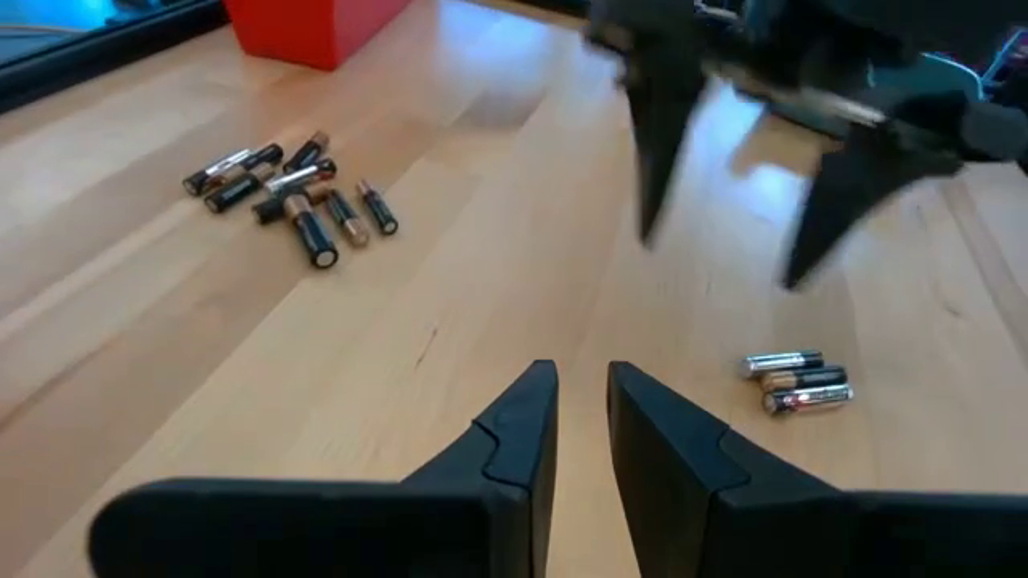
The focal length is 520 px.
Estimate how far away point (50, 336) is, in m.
0.221
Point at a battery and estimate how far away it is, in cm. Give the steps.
Location: (797, 360)
Edges: (739, 369), (821, 355)
Size in pixels = sqrt((821 - 739)^2 + (369 - 355)^2) = 83 px
True size ≈ 4.2 cm
Depth = focal length * true size / size in pixels = 520 * 4.2 / 83 = 26.3 cm
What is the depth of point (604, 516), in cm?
19.3
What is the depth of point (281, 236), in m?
0.281
